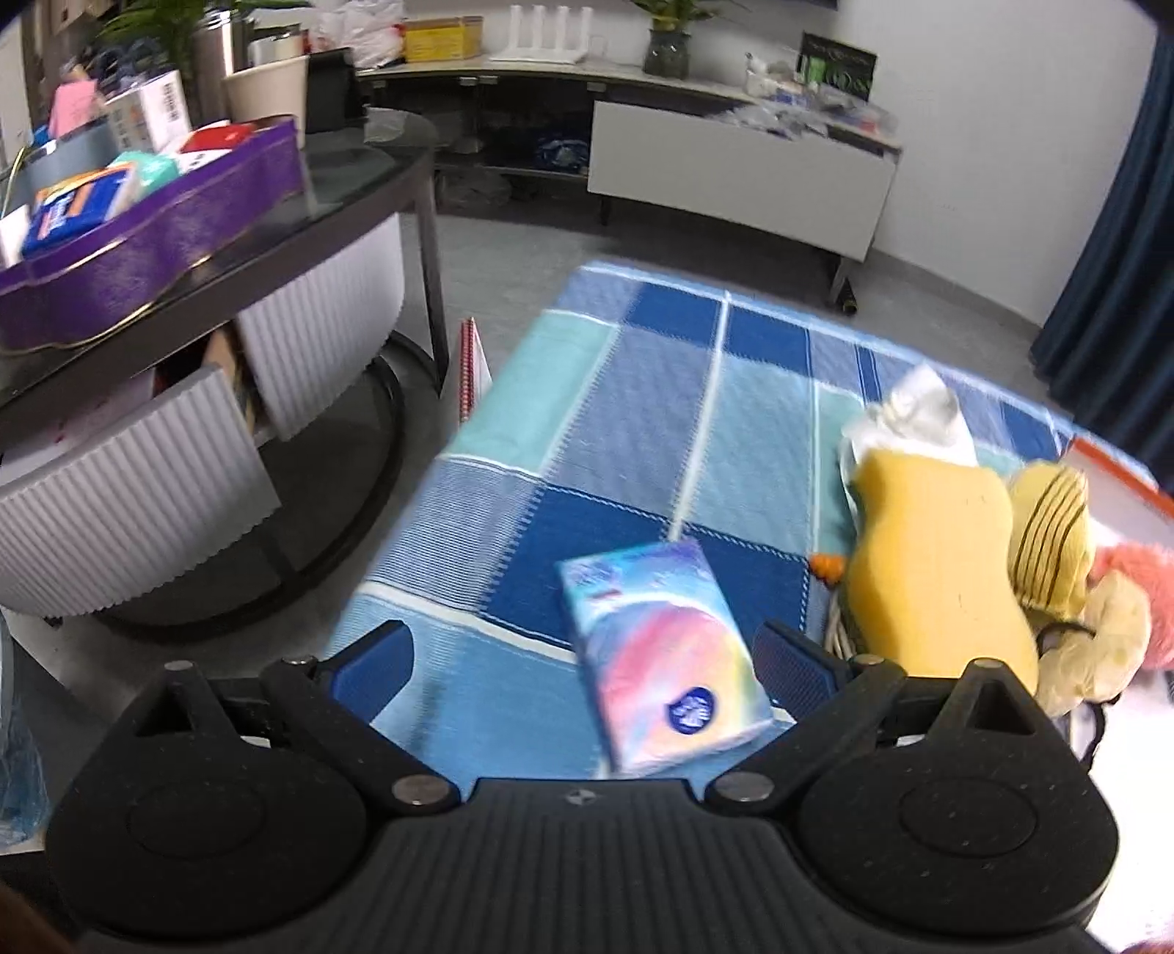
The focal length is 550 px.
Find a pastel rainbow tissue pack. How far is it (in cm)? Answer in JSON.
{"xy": [660, 660], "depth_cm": 16.5}
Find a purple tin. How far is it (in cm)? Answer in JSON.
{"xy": [147, 250], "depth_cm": 20.5}
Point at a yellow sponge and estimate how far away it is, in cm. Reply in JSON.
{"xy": [932, 565], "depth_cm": 16.4}
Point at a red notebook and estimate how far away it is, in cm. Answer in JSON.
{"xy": [473, 360], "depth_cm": 61.5}
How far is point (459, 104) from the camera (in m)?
1.060
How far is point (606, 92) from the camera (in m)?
0.933
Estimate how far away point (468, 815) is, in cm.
5.3
